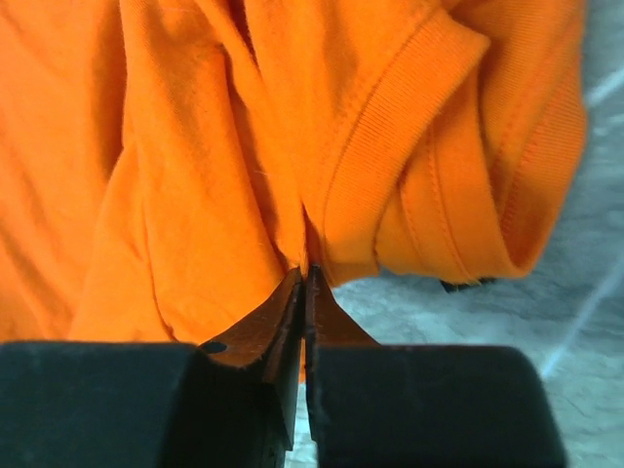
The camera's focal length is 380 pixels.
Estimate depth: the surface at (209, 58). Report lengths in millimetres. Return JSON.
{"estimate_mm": 126}
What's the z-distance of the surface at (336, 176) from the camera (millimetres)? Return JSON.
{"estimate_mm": 107}
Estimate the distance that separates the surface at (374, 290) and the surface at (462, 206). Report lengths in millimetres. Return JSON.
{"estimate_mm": 65}
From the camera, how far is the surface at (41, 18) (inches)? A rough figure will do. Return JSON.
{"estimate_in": 7}
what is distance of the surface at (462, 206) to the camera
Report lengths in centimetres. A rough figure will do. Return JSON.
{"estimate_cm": 10}
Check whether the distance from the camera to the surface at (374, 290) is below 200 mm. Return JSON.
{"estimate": true}
